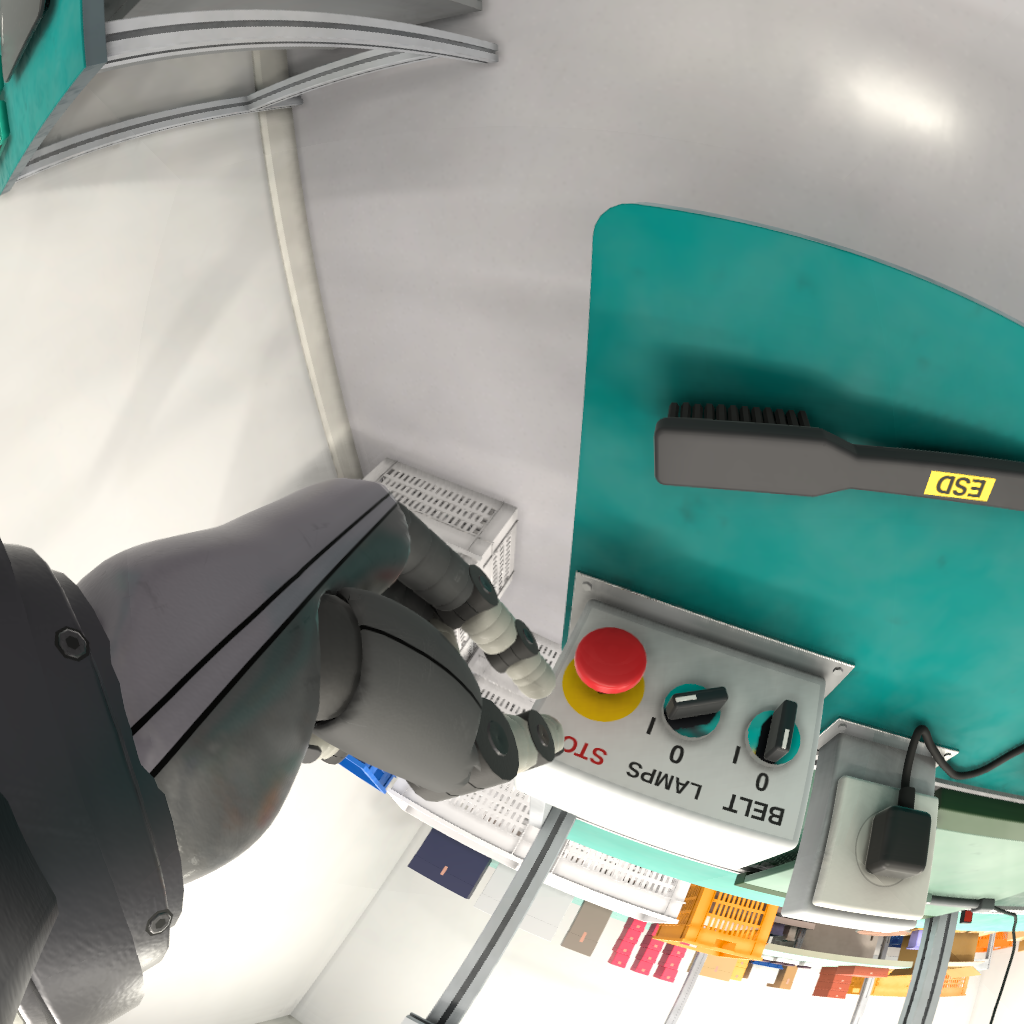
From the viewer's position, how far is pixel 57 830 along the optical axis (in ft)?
0.066

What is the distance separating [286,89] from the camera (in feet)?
2.194

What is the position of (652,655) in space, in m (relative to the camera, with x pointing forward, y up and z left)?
(0.246, -0.076, -0.075)

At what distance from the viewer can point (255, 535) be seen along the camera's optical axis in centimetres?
7.0

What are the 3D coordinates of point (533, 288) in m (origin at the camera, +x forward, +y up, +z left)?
(0.956, 0.468, -0.045)

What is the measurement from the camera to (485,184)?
0.840 m

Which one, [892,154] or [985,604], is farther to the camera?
[892,154]

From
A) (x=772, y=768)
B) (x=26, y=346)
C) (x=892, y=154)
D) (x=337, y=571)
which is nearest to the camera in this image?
(x=337, y=571)

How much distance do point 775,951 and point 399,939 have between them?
2.751m

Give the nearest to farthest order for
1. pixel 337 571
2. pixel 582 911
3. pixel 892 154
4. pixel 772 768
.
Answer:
pixel 337 571
pixel 772 768
pixel 892 154
pixel 582 911

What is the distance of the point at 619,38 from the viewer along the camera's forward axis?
541mm

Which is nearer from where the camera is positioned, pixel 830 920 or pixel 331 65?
pixel 830 920

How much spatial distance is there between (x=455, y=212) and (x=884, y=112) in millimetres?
856

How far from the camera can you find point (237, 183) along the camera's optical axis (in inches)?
33.64

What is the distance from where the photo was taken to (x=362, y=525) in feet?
0.323

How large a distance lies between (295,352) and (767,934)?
2.636 metres

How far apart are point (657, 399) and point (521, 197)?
34.03 inches

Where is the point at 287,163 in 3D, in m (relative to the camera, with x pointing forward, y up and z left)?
(0.935, 0.884, 0.569)

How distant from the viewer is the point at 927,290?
0.348 ft

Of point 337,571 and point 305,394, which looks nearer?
point 337,571

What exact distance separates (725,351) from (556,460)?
107.5cm

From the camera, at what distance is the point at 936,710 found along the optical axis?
0.660ft

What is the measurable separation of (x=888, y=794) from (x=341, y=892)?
3.540m
